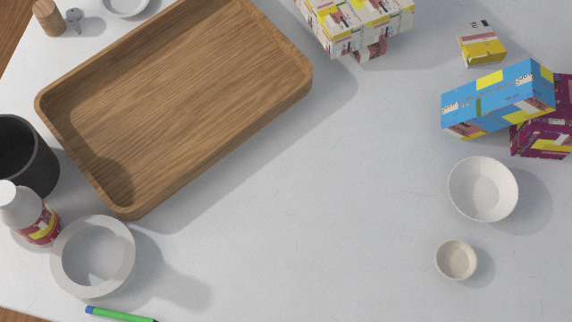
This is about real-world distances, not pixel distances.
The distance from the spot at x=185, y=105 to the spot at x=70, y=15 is 0.23 m.
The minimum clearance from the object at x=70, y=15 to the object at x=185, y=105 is 0.07 m.
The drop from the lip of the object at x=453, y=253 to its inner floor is 0.01 m.
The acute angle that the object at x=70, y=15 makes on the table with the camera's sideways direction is 71 deg.
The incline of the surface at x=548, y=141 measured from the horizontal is 90 deg.
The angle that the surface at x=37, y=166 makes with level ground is 90 deg.
